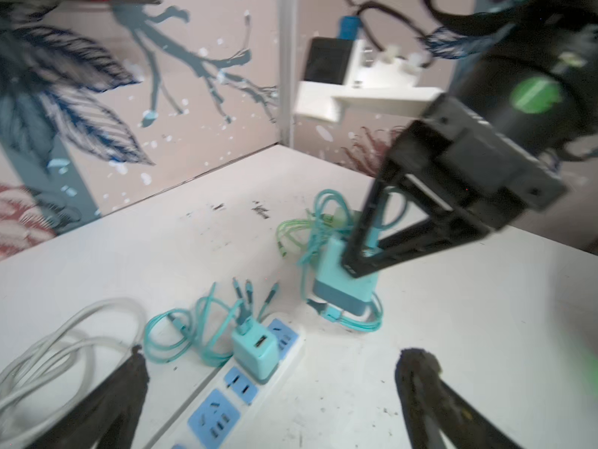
Hey, how would you shift the plug at (256, 348) so it ends up where the power strip at (214, 424) is? Use the camera's left/right, up/down and forward/back. Measure in cm.
Left: 3.6 cm / down: 5.9 cm / back: 0.4 cm.
Is the plug too wide for the robot's fingers, which open to 10 cm?
Nope.
